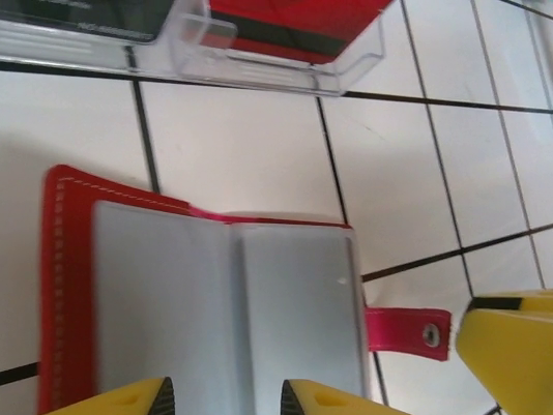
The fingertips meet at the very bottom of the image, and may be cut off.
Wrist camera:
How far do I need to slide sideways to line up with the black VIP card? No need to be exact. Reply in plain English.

Something like 3 cm left.

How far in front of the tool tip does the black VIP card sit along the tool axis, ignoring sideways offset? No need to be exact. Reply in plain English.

10 cm.

